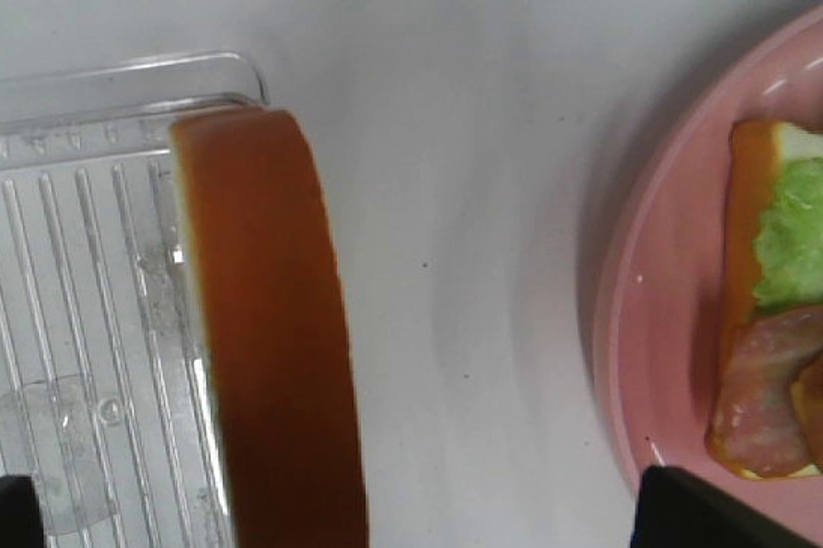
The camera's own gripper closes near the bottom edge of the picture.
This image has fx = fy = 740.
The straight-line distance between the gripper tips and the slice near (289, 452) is 22 mm.
